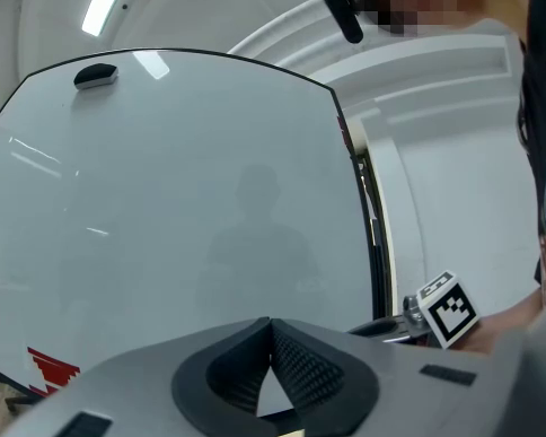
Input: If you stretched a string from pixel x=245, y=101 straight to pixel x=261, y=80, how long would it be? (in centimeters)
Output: 12.1 centimeters
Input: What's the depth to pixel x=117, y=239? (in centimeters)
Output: 20.2 centimeters
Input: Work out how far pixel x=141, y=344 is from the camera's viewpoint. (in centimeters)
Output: 17.0 centimeters
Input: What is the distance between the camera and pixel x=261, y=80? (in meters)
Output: 0.415 meters
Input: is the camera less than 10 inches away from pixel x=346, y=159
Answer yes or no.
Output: No
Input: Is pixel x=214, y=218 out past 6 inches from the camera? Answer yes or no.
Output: Yes
